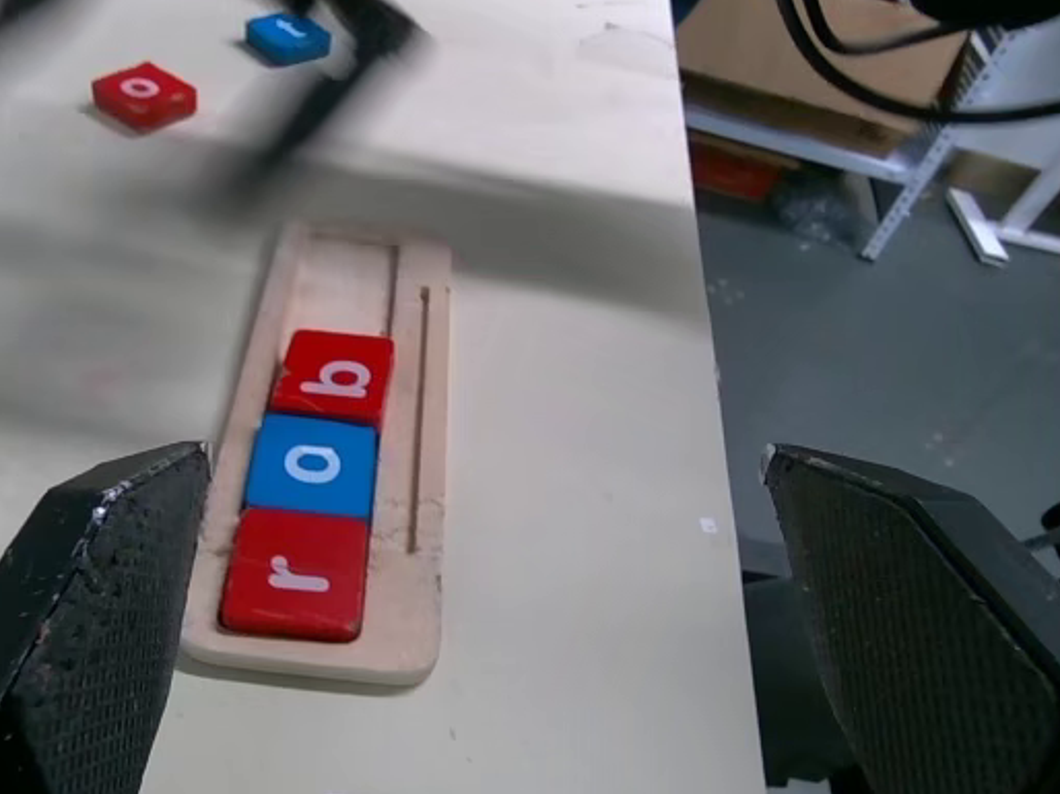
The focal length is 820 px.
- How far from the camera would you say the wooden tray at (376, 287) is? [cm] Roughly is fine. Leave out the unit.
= 27
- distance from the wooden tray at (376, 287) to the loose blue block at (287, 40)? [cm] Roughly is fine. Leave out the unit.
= 17
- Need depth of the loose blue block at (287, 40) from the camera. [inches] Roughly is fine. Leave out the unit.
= 15
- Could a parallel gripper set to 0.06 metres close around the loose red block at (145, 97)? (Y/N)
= Y
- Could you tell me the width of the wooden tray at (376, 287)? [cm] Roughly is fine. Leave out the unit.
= 6
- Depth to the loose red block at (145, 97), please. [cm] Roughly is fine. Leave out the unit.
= 32
